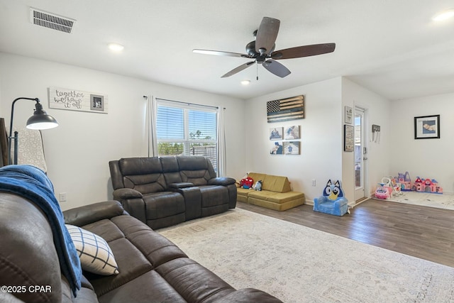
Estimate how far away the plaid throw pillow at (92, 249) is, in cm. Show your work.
Opposite edges: (65, 225), (119, 272)
Actual size ≈ 40.1 cm
Size in pixels = sqrt((119 - 65)^2 + (272 - 225)^2) = 72 px
Focal length ≈ 220 px
Distance from the camera = focal length * actual size / size in pixels = 220 * 40.1 / 72 = 122.5 cm
